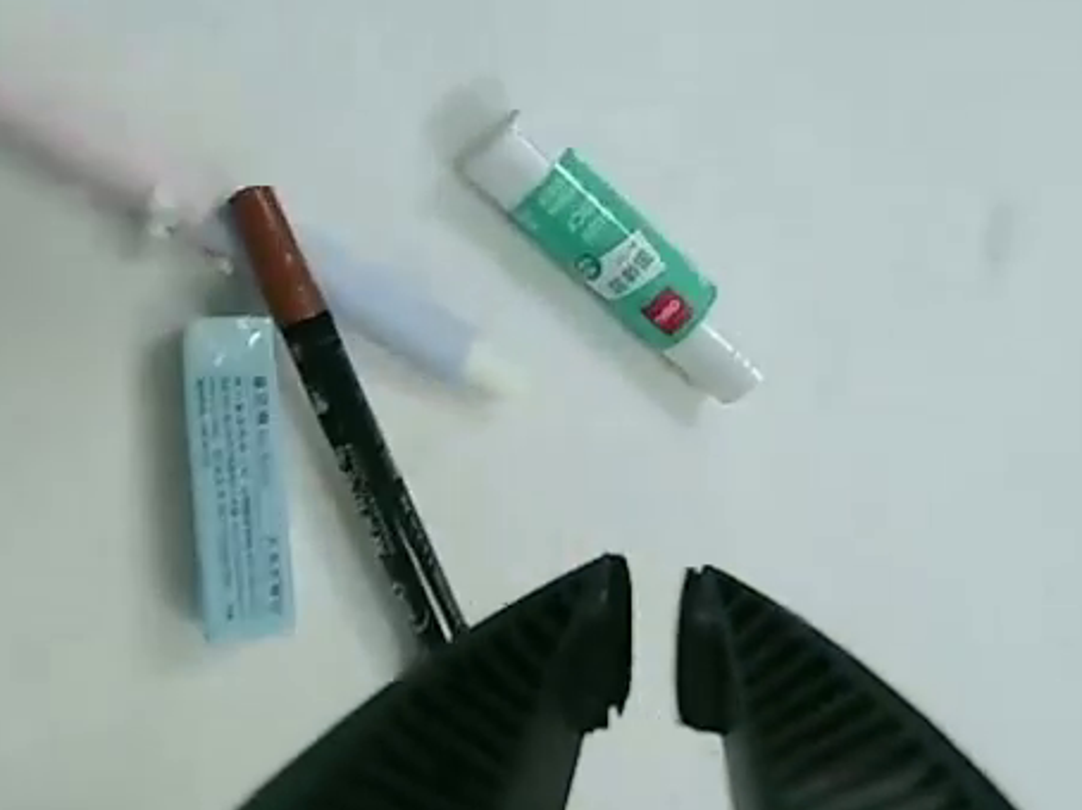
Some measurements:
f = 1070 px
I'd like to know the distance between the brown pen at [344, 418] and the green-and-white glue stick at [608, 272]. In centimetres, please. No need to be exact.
7 cm
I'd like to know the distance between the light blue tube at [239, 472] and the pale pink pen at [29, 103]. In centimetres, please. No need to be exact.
8 cm
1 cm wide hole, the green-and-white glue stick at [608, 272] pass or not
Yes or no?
No
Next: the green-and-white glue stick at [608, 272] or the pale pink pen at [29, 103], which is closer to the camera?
The pale pink pen
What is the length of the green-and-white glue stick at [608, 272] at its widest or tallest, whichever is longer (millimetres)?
92 mm
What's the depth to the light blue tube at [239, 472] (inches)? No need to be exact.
8 in
